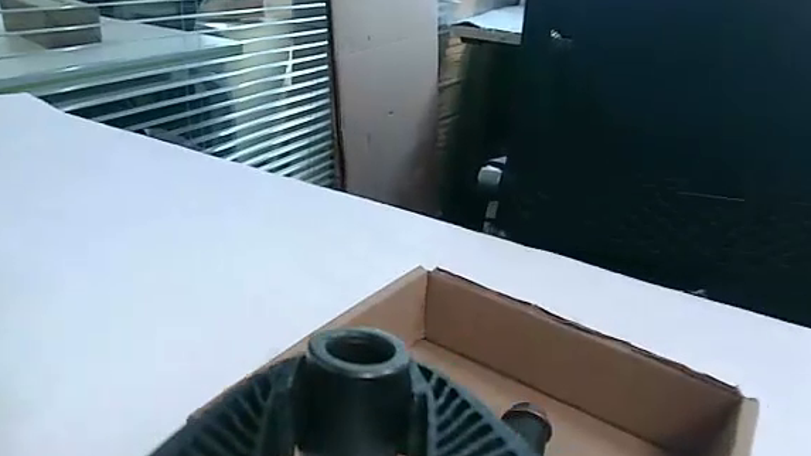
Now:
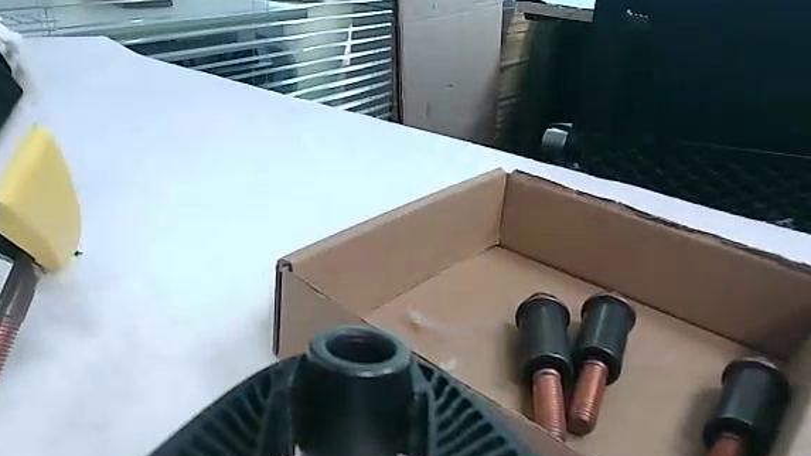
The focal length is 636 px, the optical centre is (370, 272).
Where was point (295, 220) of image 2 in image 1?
[221, 321]
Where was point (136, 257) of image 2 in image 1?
[53, 379]
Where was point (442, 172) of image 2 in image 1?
[372, 252]
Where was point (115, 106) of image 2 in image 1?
[35, 184]
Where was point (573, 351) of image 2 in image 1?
out of view
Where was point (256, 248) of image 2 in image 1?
[181, 360]
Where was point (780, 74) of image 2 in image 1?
[696, 123]
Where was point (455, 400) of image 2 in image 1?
on the gripper
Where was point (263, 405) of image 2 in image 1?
on the gripper
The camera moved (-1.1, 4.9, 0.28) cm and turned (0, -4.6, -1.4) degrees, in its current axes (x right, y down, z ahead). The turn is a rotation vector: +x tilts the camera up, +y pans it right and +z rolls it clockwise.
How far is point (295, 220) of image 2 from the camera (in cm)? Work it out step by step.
Match in image 1: (221, 321)
Lens distortion: small
Without the rotation = (221, 321) rotated by (0, 4.6, 1.4) degrees = (273, 317)
Shift in y = 317 − 220 = 97 px
Pixels from centre = 317 − 272 = 45 px
Depth = (focal length × move down − pixels from centre × move ahead) / shift = (636 × 4.9 − 45 × 0.28) / 97 = (3116.4 − 12.6) / 97 = 3103.8 / 97 = 32.0 cm
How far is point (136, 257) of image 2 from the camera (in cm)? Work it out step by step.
Match in image 1: (53, 379)
Lens distortion: small
Without the rotation = (53, 379) rotated by (0, 4.6, 1.4) degrees = (112, 368)
Shift in y = 368 − 257 = 111 px
Pixels from centre = 368 − 272 = 96 px
Depth = (focal length × move down − pixels from centre × move ahead) / shift = (636 × 4.9 − 96 × 0.28) / 111 = (3116.4 − 26.88) / 111 = 3089.52 / 111 = 27.8 cm
